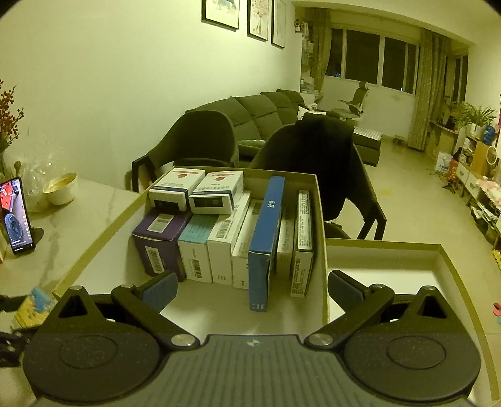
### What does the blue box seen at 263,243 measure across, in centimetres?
2.7 cm

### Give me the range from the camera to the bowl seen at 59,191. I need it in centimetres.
44.6 cm

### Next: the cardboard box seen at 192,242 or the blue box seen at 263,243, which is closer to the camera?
the blue box

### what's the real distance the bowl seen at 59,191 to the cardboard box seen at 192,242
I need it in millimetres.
461 mm

